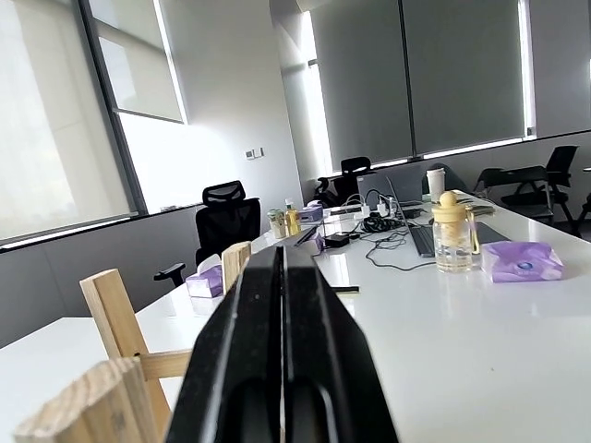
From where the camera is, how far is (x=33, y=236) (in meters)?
1.402

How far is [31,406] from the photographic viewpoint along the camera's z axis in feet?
1.502

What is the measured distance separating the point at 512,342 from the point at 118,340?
0.501m

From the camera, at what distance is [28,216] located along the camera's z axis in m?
1.396

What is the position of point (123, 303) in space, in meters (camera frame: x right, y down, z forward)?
(-0.144, 0.058, 0.248)

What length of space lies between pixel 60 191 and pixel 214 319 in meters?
1.949

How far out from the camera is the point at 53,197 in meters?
1.513

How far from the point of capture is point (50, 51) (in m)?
1.542

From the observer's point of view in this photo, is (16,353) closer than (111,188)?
Yes

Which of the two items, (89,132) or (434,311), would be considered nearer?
(434,311)

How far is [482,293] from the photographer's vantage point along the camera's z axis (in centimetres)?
55.3

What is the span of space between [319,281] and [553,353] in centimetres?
47.9

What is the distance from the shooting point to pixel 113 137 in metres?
1.891

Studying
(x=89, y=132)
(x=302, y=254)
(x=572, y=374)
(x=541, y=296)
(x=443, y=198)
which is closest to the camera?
(x=302, y=254)

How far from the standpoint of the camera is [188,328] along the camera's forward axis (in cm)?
64.0

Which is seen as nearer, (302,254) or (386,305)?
(302,254)

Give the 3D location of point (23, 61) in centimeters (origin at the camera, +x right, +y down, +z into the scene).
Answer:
(-136.0, -91.1, 140.8)

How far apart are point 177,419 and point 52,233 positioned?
1.871m

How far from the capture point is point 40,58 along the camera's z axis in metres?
1.490

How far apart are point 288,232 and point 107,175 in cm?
131.8

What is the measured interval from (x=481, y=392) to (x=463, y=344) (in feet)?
0.314

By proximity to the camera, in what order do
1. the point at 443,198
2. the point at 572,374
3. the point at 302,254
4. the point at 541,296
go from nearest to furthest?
1. the point at 302,254
2. the point at 572,374
3. the point at 541,296
4. the point at 443,198

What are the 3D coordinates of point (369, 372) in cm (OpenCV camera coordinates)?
(1.7, 2.8, 5.8)
